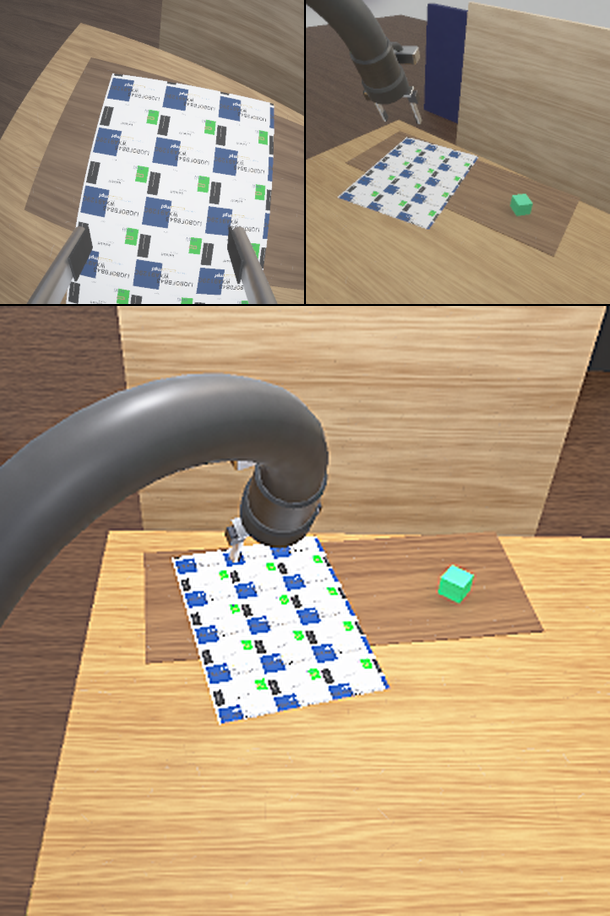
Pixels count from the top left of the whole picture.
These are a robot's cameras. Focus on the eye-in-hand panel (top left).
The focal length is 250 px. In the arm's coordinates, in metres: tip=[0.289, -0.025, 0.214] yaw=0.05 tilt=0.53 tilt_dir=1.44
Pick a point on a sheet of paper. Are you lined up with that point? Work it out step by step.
Sheet of paper: pixel (173, 193)
Spot straight below the gripper: (154, 229)
Offset right in the image ≈ 0.020 m
Offset up in the image ≈ 0.038 m
Image right, in the arm's axes = (cos(yaw), sin(yaw)) = (cos(0.05), sin(0.05)) = (0.999, 0.050)
Image up, in the arm's axes = (-sin(yaw), cos(yaw)) = (-0.050, 0.999)
Move = offset right × image right + offset up × image up = 0.020 × (0.999, 0.050) + 0.038 × (-0.050, 0.999) = (0.018, 0.039) m
Goal = tip + move = (0.289, -0.025) + (0.018, 0.039) = (0.307, 0.014) m
Distance to move = √(0.018² + 0.039²) = 0.043 m
Lined up (within 0.02 m)? 0.043 ≥ 0.02, so no
